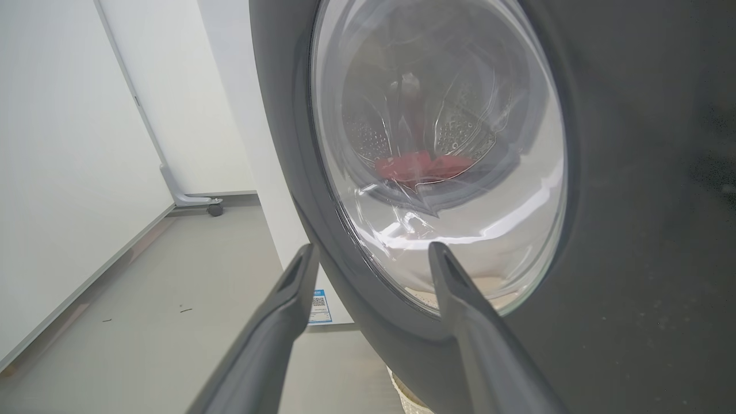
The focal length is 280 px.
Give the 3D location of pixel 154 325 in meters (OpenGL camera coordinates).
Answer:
(-0.500, -0.306, -0.657)

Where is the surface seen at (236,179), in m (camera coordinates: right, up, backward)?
(-0.493, 0.068, -1.081)

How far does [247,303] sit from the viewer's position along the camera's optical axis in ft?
2.30

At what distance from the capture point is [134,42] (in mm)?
843

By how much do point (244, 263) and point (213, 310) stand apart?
173 mm

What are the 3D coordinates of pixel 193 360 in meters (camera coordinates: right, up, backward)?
(-0.354, -0.337, -0.570)

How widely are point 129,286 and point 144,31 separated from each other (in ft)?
2.47

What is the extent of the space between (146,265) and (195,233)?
17.3cm

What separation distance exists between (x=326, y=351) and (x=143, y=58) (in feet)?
3.32

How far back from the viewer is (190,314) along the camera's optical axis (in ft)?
2.24

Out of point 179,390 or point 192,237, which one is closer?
point 179,390

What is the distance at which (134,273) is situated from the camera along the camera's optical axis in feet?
2.74

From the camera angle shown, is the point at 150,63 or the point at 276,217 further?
the point at 150,63

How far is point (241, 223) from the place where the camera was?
1021 millimetres

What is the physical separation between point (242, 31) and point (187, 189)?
0.96 meters

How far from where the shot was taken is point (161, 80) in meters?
0.90

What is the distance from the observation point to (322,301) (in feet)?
1.83

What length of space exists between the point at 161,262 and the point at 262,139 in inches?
28.80

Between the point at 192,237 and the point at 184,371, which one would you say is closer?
the point at 184,371

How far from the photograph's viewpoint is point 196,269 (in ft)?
2.72

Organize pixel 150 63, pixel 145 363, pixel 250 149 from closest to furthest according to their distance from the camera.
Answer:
pixel 250 149, pixel 145 363, pixel 150 63

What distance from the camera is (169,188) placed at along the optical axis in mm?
1092

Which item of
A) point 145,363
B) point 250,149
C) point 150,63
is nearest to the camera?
point 250,149
